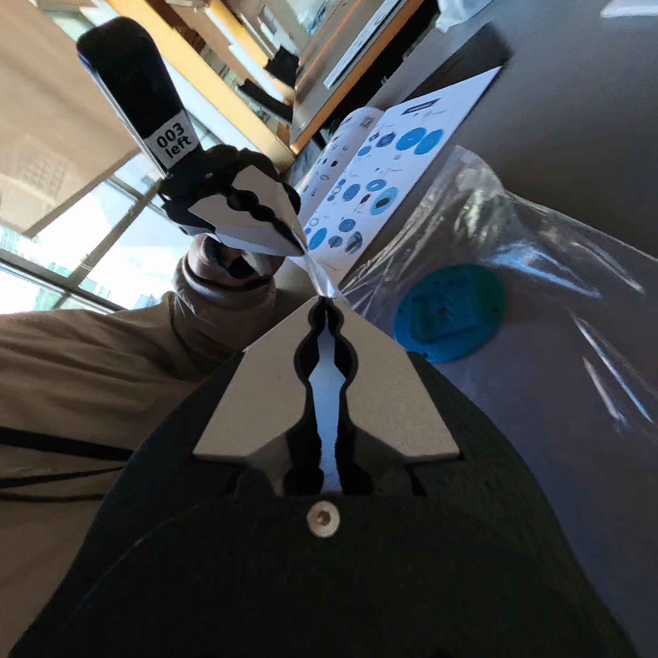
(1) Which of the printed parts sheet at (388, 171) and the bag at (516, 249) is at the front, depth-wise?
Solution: The bag.
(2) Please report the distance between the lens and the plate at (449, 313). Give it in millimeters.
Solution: ~194 millimeters.
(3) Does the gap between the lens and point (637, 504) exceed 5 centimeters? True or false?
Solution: True.
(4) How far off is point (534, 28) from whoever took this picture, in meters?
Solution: ~0.277 meters.
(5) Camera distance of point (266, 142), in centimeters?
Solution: ~428.3 centimeters.
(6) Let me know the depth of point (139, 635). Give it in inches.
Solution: ~1.5 inches.
